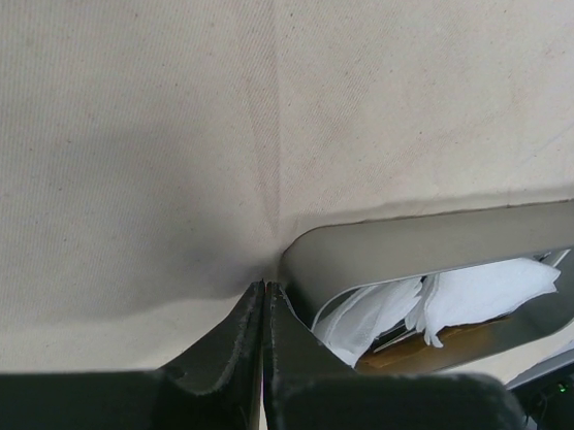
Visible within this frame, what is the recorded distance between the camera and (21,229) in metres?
0.104

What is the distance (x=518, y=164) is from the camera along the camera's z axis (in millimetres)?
166

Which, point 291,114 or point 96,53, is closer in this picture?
point 96,53

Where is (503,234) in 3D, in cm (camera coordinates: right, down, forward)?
(8.7, 0.8, 16.1)

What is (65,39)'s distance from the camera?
8.2 cm

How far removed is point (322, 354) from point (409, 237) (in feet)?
0.253

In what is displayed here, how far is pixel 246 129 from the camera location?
0.361ft

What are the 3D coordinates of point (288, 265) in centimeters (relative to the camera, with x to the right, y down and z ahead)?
(0.1, 1.8, 14.2)

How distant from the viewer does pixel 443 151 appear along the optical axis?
14.4 cm

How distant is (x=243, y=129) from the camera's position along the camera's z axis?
0.359ft

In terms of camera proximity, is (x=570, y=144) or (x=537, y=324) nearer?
(x=570, y=144)

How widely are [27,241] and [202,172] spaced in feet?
0.165

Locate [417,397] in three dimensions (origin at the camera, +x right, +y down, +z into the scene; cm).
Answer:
(1.1, 1.5, 3.2)

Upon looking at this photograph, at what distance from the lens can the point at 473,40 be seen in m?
0.118

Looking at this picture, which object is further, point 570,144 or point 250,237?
point 570,144

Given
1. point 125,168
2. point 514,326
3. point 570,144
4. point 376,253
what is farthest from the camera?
point 514,326

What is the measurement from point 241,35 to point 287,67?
15 mm

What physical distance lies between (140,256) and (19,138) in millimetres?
48

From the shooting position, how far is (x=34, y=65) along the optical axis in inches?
3.25

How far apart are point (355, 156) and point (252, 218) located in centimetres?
3.9

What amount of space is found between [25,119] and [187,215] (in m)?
0.048

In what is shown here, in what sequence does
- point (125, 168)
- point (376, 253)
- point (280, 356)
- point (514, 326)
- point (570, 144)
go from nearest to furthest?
1. point (280, 356)
2. point (125, 168)
3. point (376, 253)
4. point (570, 144)
5. point (514, 326)

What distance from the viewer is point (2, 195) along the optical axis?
0.097m
